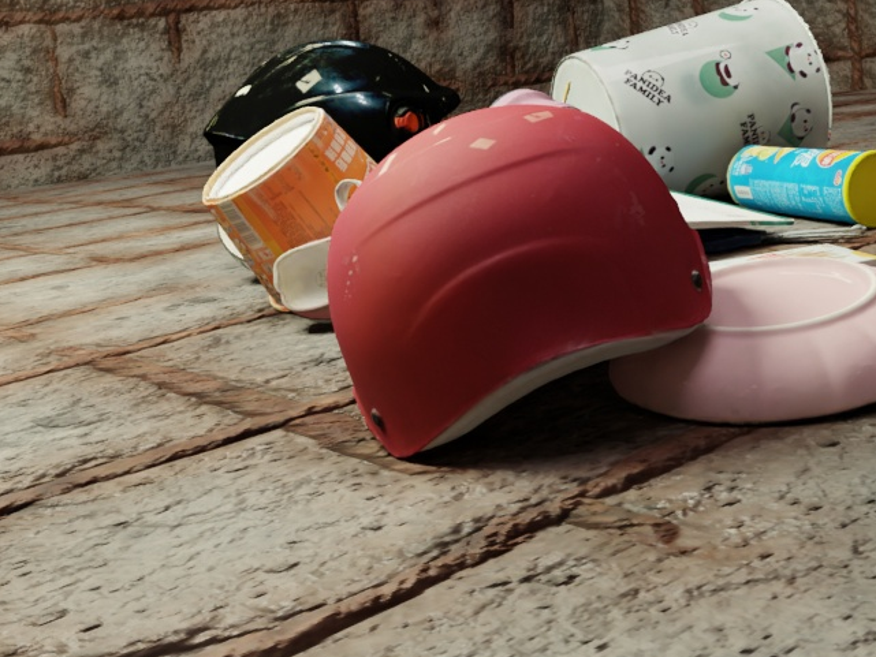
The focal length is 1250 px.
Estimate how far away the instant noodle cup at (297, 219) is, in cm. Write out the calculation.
Edges: (206, 183), (328, 318)
Actual size ≈ 15.1 cm
Apparent size = √((328 - 206)² + (318 - 183)²) = 182 px
Distance = focal length · actual size / apparent size = 1250 · 15.1 / 182 = 103.7 cm
